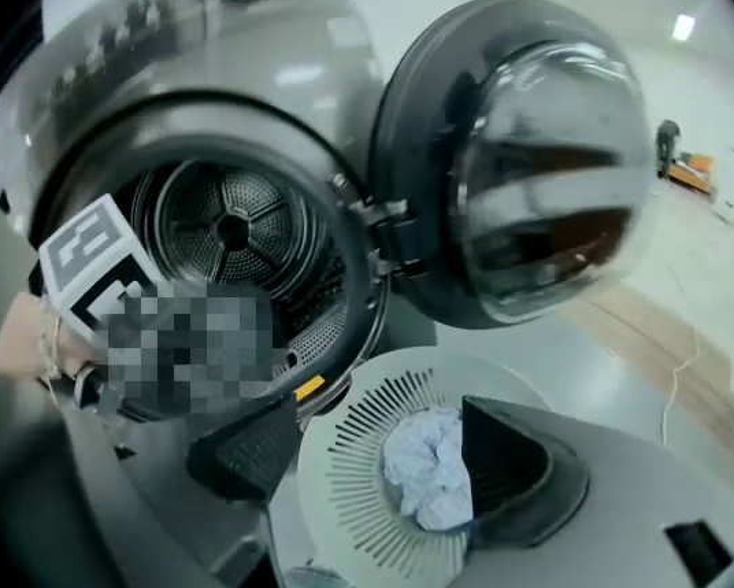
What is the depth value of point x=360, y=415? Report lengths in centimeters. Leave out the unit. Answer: 35.7
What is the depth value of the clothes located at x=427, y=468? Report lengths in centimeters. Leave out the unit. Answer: 32.8
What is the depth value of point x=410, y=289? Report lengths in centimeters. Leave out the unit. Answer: 26.1
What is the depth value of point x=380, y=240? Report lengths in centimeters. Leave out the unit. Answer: 22.5
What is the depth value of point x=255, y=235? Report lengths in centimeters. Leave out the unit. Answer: 58.7
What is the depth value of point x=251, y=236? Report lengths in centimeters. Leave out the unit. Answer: 58.3
